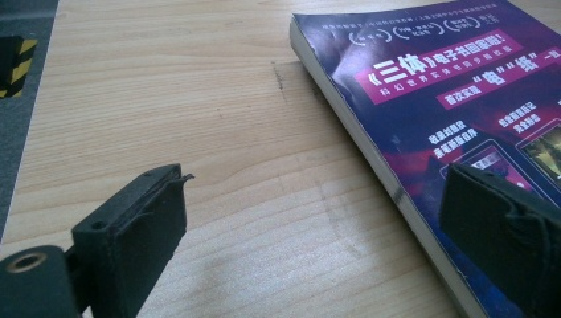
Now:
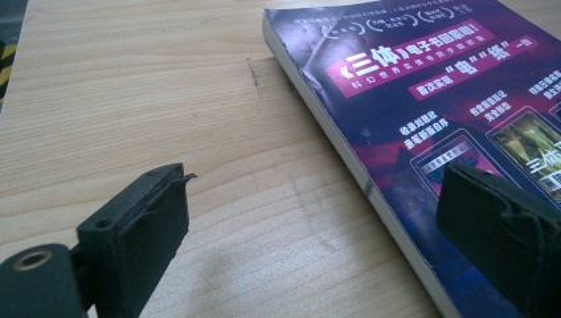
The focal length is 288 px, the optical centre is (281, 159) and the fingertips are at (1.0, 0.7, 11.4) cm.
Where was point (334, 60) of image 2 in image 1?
[362, 66]
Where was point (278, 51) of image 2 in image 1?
[306, 55]
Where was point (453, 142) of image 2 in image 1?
[482, 152]
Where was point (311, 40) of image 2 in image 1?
[339, 46]
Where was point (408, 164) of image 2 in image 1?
[438, 173]
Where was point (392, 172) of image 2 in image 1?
[422, 181]
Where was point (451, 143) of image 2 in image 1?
[481, 154]
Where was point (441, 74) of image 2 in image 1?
[468, 84]
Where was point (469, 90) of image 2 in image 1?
[497, 101]
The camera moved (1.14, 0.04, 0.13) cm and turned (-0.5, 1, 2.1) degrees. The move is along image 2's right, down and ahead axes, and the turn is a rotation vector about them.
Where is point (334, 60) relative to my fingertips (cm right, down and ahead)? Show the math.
In image 1: (362, 66)
Lens distortion: small
Without the rotation = (362, 66) rotated by (0.5, -1, -2.1) degrees = (353, 61)
Parallax in x = 353 - 334 = 19 px
Pixels from centre = 353 - 281 = 72 px
Depth = (focal length · move right - pixels from centre · move ahead) / parallax = (288 · 1.14 - 72 · 0.13) / 19 = (328.32 - 9.36) / 19 = 318.96 / 19 = 16.8 cm
Right of the camera = (x - centre x) · depth / focal length = (334 - 281) · 16.8 / 288 = 3.1 cm
Down from the camera = (y - centre y) · depth / focal length = (60 - 159) · 16.8 / 288 = -5.8 cm
From the fingertips = (right, down, depth) - fingertips = (3.1, -5.8, 16.8) - (1.0, 0.7, 11.4) = (2.1, -6.5, 5.4) cm
Between the fingers? no
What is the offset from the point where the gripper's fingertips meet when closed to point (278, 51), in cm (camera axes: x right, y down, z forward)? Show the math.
In image 1: (306, 55)
Lens distortion: small
Without the rotation = (306, 55) rotated by (0.5, -1, -2.1) degrees = (297, 52)
Parallax in x = 297 - 278 = 19 px
Pixels from centre = 297 - 281 = 16 px
Depth = (focal length · move right - pixels from centre · move ahead) / parallax = (288 · 1.14 - 16 · 0.13) / 19 = (328.32 - 2.08) / 19 = 326.24 / 19 = 17.2 cm
Right of the camera = (x - centre x) · depth / focal length = (278 - 281) · 17.2 / 288 = -0.2 cm
Down from the camera = (y - centre y) · depth / focal length = (51 - 159) · 17.2 / 288 = -6.4 cm
From the fingertips = (right, down, depth) - fingertips = (-0.2, -6.4, 17.2) - (1.0, 0.7, 11.4) = (-1.2, -7.1, 5.8) cm
Between the fingers? no
